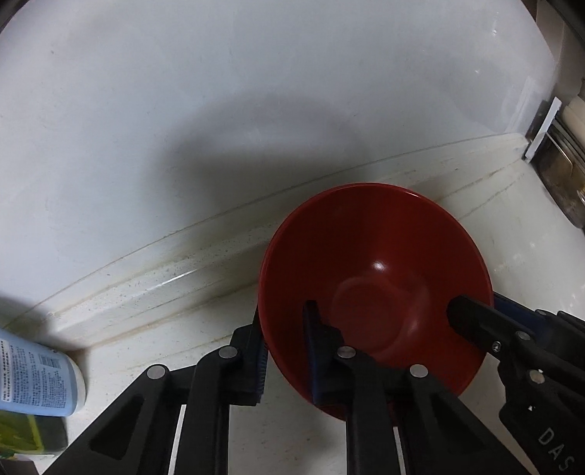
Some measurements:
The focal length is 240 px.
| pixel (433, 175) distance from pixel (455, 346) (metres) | 0.135 |
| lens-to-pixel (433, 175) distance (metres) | 0.169 |
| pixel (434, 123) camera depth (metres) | 0.136 |
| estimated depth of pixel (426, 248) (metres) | 0.126 |
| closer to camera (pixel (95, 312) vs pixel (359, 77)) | pixel (359, 77) |
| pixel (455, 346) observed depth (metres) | 0.093 |
